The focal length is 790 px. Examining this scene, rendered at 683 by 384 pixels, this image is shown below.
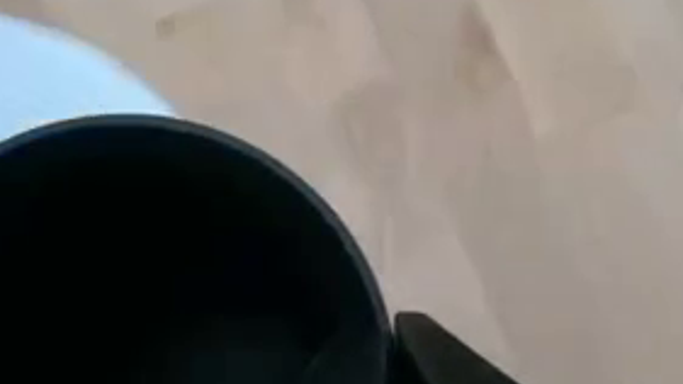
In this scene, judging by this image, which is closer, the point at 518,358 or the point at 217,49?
the point at 518,358

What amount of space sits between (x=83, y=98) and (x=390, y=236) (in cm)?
14.8

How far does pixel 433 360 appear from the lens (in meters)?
0.088

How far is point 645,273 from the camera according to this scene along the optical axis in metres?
0.316

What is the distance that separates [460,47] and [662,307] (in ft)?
0.445

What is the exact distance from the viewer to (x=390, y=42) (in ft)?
1.146

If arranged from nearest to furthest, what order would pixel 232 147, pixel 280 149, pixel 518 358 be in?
pixel 232 147, pixel 518 358, pixel 280 149

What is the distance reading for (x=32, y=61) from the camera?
0.349m

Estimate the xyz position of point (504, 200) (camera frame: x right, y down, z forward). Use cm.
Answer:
(6.6, 0.4, 32.6)

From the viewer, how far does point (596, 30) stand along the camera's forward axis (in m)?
0.348

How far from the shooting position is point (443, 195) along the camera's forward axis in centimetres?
32.8

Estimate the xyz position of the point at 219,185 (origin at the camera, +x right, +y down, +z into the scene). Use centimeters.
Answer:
(-1.8, -0.1, 11.8)

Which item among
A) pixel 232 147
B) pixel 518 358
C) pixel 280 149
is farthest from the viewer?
pixel 280 149

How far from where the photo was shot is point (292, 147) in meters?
0.335

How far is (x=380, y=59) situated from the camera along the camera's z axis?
13.67 inches

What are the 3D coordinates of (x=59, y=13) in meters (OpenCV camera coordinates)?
(-0.131, -0.083, 0.359)

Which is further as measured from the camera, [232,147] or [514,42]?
[514,42]

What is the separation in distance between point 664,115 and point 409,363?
0.928 feet

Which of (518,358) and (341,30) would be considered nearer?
(518,358)

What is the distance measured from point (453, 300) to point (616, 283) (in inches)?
2.54

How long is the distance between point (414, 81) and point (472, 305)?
0.099m

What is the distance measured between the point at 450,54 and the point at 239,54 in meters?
0.093

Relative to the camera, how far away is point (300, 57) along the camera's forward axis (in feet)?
1.144
